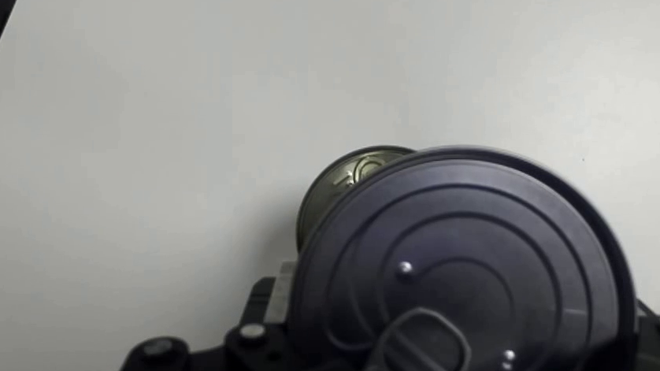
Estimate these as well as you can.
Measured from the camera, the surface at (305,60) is 13.4in away.
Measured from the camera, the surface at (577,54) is 12.8in away.
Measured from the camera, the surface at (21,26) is 14.1in away.
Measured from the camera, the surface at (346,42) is 13.3in away.
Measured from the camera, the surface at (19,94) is 14.0in away.
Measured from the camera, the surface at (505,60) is 12.9in away.
